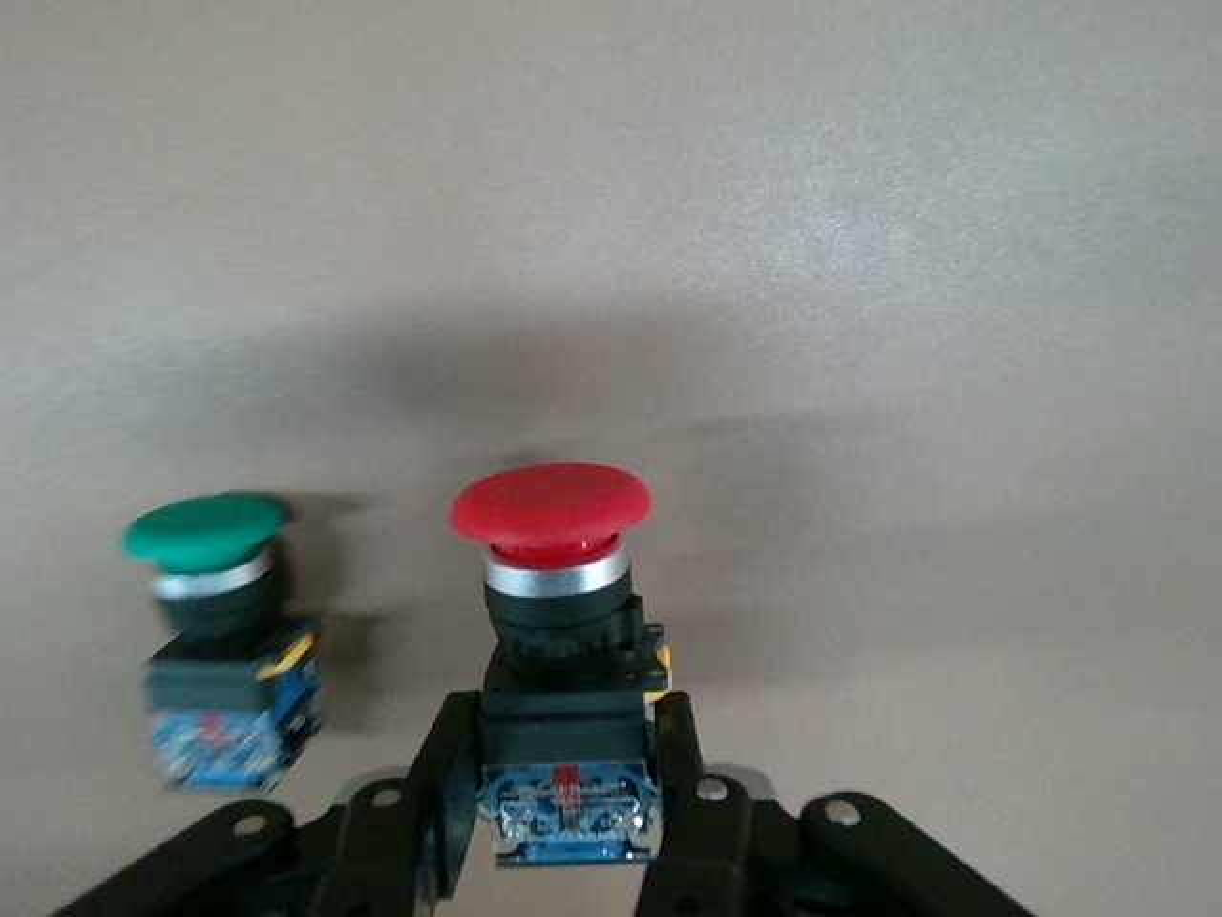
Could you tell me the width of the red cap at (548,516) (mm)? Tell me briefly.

A grasp on the red cap at (548,516) requires a jaw opening of about 38 mm.

